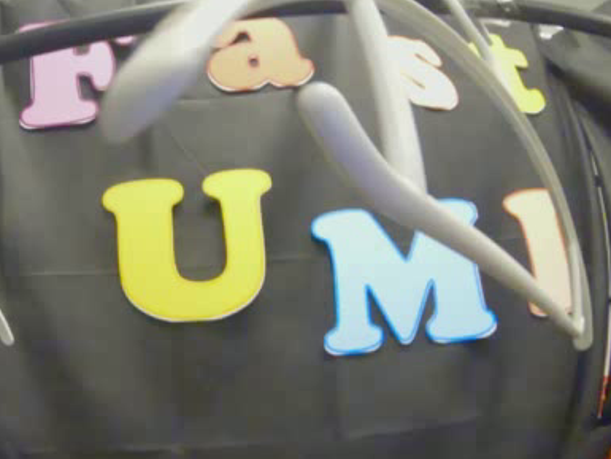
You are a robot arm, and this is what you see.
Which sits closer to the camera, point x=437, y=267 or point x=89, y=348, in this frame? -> point x=89, y=348
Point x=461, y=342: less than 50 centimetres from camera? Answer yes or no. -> no
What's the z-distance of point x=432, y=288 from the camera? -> approx. 75.1 centimetres
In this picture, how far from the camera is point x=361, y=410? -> approx. 67.9 centimetres
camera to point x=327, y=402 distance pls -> approx. 67.6 centimetres
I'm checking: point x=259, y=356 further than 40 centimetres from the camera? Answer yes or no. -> yes
